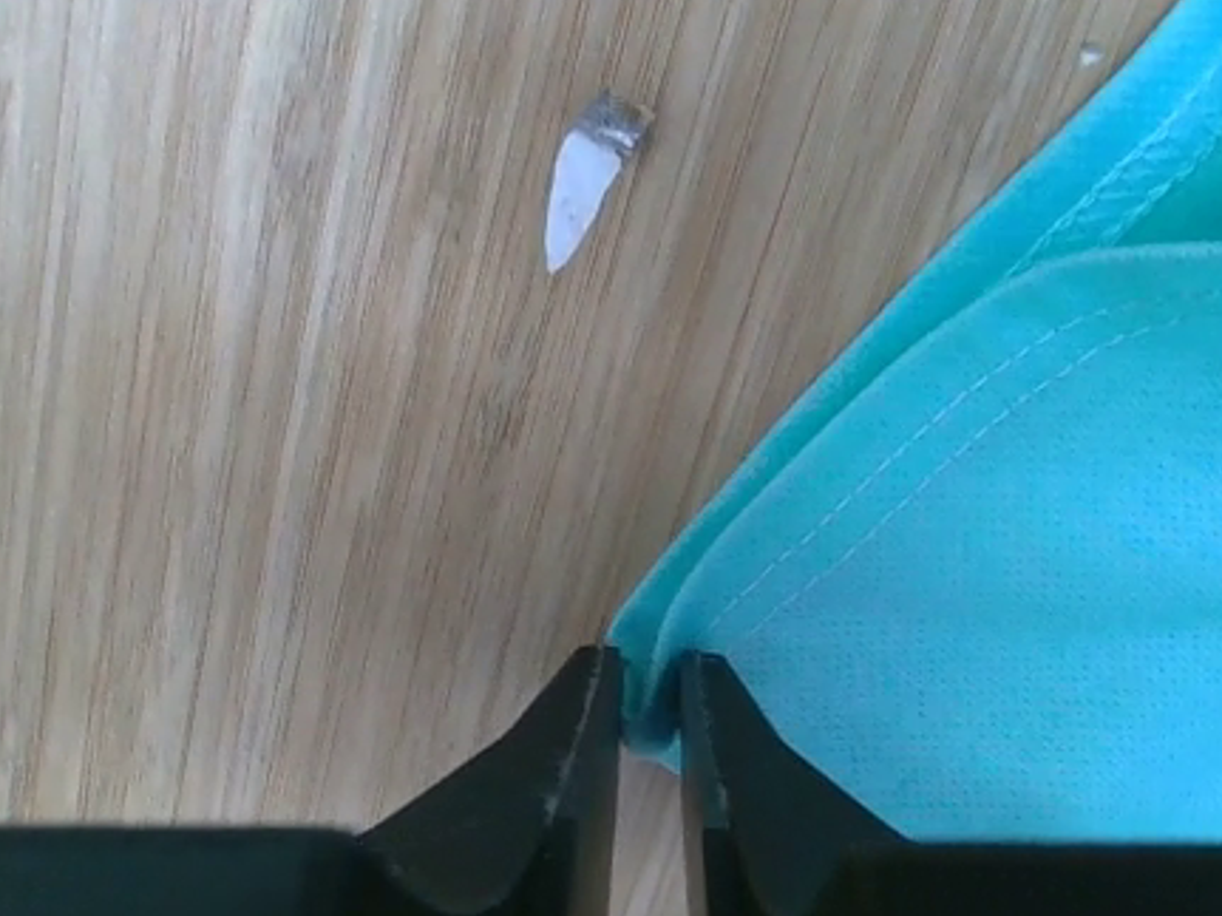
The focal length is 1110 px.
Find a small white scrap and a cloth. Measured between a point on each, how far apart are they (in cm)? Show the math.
Small white scrap: at (588, 180), depth ≈ 12.8 cm
Cloth: at (1169, 579), depth ≈ 15.2 cm
Gap across the image ≈ 9.1 cm
Depth gap = 15.2 - 12.8 = 2.4 cm
Straight-line distance = √(gap across the image² + depth gap²) = √(9.1² + 2.4²) = 9.4 cm
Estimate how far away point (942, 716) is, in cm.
15.7
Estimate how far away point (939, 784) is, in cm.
16.1
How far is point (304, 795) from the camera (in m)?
0.15
